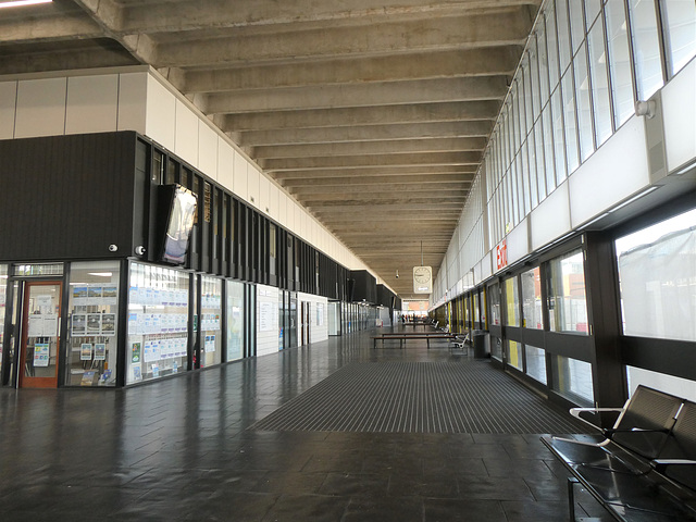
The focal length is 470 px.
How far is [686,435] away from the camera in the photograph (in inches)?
108

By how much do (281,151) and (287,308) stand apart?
6802 millimetres

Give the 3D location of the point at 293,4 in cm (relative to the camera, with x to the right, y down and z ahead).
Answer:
(-89, -414, 755)

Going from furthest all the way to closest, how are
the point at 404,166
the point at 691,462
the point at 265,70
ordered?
1. the point at 404,166
2. the point at 265,70
3. the point at 691,462

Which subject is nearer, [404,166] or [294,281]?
[404,166]

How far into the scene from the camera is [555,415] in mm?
6211

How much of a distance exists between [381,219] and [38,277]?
1733 cm

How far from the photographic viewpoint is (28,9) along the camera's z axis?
8.02 meters

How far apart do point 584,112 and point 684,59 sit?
2.23m

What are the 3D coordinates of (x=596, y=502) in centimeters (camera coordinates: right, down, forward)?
(170, 165, 319)

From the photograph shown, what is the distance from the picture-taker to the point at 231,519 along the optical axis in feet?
9.84

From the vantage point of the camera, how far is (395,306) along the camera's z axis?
74.1 metres

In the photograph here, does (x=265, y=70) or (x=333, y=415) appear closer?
(x=333, y=415)

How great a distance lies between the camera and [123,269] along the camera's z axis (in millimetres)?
8719

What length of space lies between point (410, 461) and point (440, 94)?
8.97 meters

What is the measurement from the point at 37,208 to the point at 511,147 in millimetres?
9764

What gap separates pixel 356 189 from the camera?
753 inches

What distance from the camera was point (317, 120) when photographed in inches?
487

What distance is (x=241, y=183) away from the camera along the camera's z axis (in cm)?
1404

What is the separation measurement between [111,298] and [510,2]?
28.3 ft

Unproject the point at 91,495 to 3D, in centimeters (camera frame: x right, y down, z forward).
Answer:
(-189, 173, 344)

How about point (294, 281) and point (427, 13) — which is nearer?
point (427, 13)

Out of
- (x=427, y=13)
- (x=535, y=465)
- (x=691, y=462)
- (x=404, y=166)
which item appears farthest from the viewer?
(x=404, y=166)
